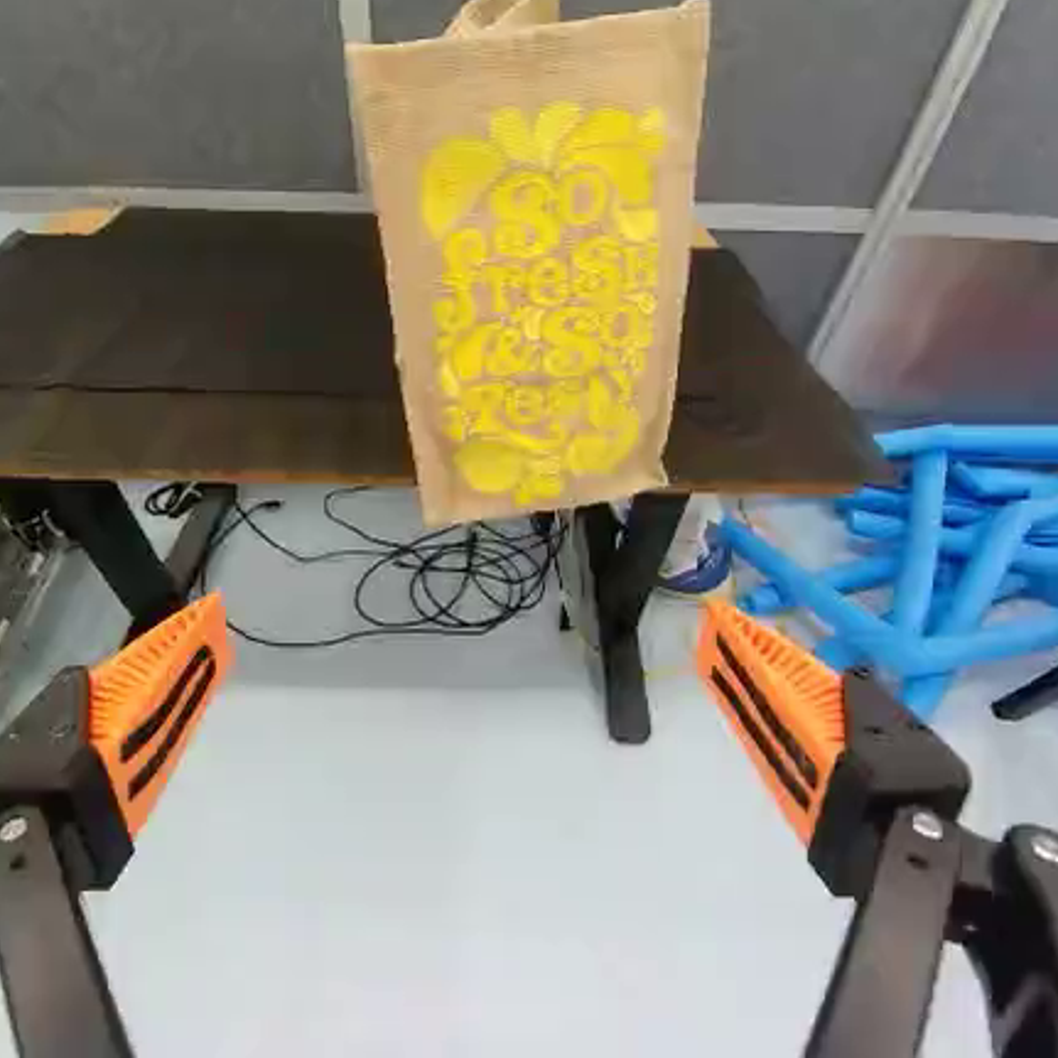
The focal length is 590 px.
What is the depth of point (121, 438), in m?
0.561
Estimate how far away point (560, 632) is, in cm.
118.2
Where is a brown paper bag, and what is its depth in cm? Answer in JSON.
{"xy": [531, 138], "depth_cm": 35.9}
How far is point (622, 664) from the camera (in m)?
1.077
